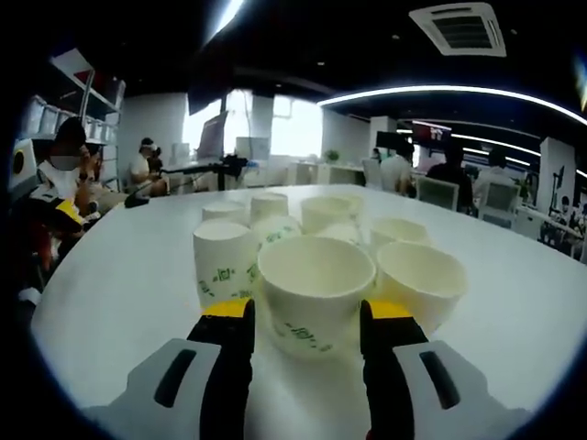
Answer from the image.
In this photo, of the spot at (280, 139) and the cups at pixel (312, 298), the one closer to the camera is the cups at pixel (312, 298).
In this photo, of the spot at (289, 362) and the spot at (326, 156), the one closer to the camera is the spot at (289, 362).
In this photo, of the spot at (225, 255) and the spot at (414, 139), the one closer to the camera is the spot at (225, 255).
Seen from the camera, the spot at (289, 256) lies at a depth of 140 mm.
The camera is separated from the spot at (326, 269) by 140 mm.
